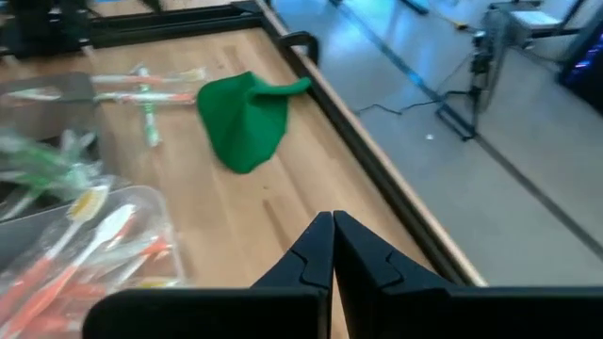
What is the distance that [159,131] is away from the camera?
42.0 centimetres

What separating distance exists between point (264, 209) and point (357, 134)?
17.0 cm

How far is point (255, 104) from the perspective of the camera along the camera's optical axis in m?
0.408

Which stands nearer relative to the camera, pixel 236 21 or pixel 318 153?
pixel 318 153

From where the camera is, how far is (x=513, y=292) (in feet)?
0.113

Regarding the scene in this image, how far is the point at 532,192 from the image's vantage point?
158.8 cm

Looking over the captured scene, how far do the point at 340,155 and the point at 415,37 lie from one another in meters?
2.591

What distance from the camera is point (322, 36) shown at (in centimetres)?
247.4

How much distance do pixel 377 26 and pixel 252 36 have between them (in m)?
2.387

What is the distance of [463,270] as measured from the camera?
1.036 feet

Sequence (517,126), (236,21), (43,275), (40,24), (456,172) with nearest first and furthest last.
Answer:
(43,275), (40,24), (236,21), (456,172), (517,126)

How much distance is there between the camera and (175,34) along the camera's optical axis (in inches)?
22.42

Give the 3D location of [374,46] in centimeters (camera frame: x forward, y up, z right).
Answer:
(243.0, 98.2, 53.7)

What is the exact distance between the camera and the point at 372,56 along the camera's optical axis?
2319 millimetres

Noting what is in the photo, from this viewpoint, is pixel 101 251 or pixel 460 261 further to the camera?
pixel 460 261

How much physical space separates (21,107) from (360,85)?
192.0cm

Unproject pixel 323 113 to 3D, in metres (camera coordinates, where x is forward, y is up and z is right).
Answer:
(0.473, 0.087, 0.025)

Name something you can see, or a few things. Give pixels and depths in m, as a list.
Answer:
- loose toothbrushes (141, 94): 0.453 m
